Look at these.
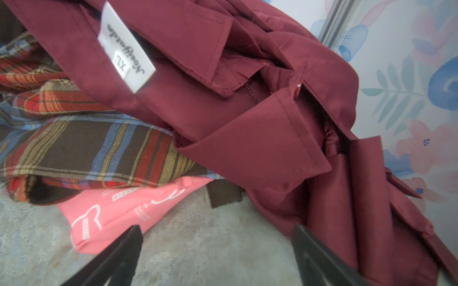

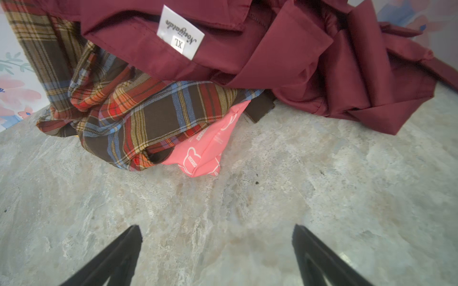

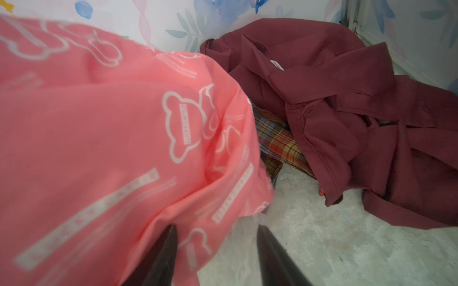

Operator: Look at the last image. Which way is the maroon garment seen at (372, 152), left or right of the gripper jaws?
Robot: Easy: right.
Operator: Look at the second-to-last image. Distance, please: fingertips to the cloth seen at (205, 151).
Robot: roughly 107 mm
